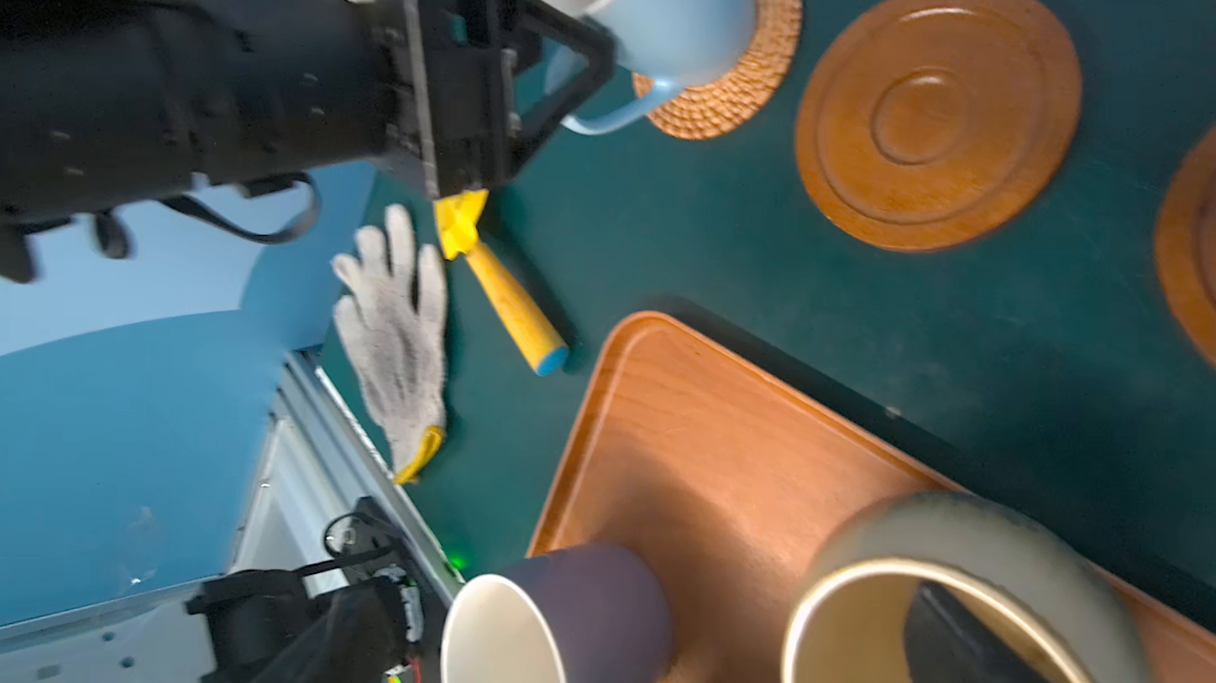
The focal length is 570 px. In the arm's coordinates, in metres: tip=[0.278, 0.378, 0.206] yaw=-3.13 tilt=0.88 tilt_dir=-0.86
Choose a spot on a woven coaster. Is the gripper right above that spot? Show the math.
Woven coaster: pixel (758, 51)
Going straight down, the gripper lands at: (897, 483)
Gap right in the picture ≈ -0.052 m
Gap up in the picture ≈ 0.204 m
Picture right, in the arm's axes = (cos(yaw), sin(yaw)) = (cos(-3.13), sin(-3.13)) = (-1.000, -0.012)
Picture up, in the arm's axes = (-sin(yaw), cos(yaw)) = (0.012, -1.000)
Move = gap right × picture right + gap up × picture up = -0.052 × (-1.000, -0.012) + 0.204 × (0.012, -1.000) = (0.054, -0.203) m
Goal = tip + move = (0.278, 0.378) + (0.054, -0.203) = (0.332, 0.175) m
Distance to move = √(0.054² + (-0.203)²) = 0.210 m
Lined up (within 0.02 m)? 0.210 ≥ 0.02, so no
